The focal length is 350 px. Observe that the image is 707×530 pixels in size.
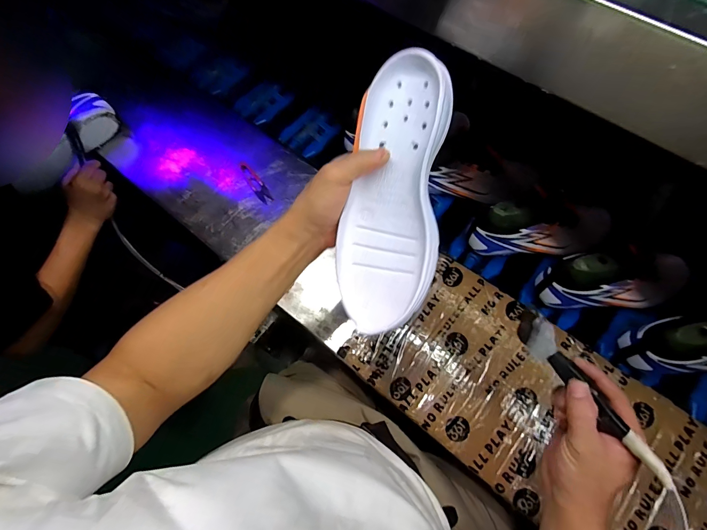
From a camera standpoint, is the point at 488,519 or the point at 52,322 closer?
the point at 488,519

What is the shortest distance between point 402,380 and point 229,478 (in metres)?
0.309

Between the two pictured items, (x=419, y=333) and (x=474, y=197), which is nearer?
(x=419, y=333)

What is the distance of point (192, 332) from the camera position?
13.10 inches

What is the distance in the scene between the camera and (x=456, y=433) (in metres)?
0.483

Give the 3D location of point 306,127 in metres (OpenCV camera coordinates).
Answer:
(-0.096, -0.283, 0.726)

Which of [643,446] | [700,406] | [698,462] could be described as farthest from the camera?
[700,406]

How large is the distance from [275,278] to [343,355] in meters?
0.214

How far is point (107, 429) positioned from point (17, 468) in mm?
70

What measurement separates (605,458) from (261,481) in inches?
11.52

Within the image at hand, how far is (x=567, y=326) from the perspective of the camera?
22.45 inches

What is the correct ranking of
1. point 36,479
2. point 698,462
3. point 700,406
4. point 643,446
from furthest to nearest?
point 700,406
point 698,462
point 643,446
point 36,479

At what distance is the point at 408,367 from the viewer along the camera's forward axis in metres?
0.514

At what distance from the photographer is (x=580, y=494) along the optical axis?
0.313 meters

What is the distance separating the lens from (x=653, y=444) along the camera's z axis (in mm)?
466

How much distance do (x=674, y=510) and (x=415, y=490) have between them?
0.352 m

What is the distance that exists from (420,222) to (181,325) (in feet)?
0.813

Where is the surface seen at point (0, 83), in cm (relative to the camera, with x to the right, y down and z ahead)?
(-91.5, -47.0, 91.2)

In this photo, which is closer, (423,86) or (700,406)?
(423,86)

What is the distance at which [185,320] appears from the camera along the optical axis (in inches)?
13.23

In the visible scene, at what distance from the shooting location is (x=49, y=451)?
0.209 meters

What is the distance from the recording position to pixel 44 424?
22.6 cm

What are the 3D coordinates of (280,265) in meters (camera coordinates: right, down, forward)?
(-0.074, 0.000, 0.359)
